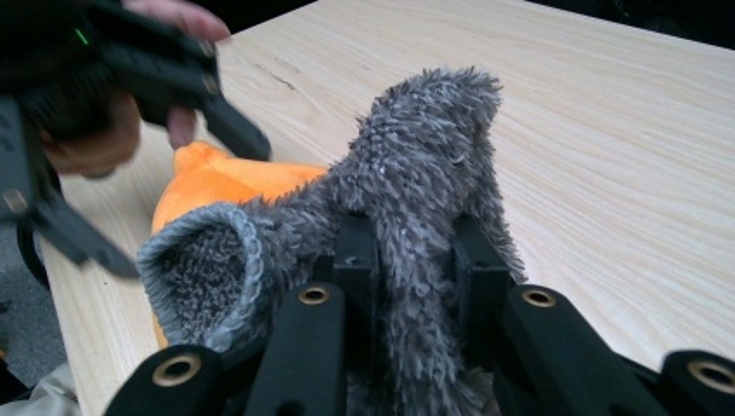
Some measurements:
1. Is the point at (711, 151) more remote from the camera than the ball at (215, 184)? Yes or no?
yes
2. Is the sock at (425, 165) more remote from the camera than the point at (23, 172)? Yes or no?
no
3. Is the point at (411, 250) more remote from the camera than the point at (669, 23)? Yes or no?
no
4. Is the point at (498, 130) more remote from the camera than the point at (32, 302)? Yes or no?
no
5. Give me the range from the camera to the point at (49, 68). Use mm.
153
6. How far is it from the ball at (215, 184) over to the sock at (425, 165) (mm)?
67
